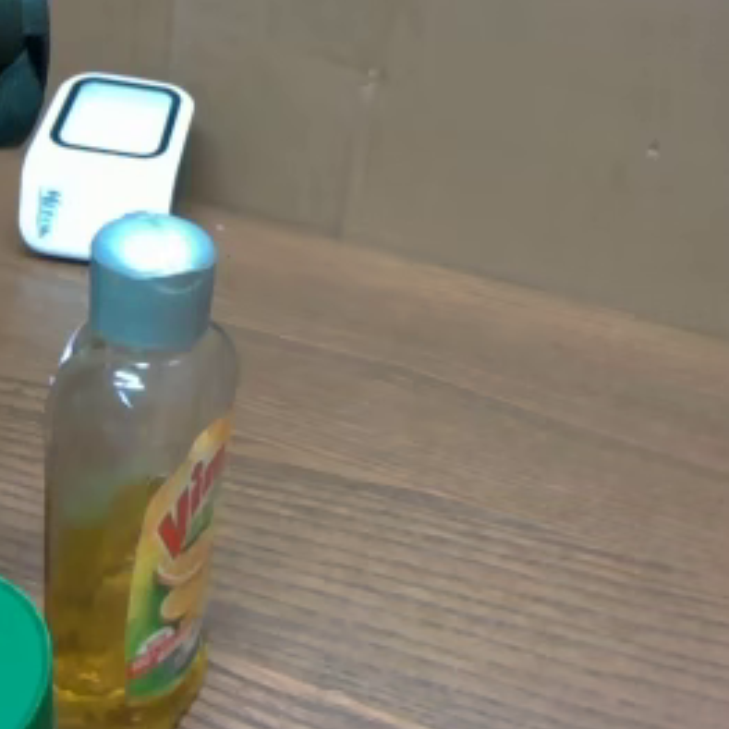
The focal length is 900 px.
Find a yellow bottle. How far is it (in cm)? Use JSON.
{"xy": [151, 367], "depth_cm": 22.3}
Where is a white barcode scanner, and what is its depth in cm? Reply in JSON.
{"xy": [106, 148], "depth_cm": 55.1}
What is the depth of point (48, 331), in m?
0.482
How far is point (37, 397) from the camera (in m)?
0.426
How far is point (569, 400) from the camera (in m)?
0.507
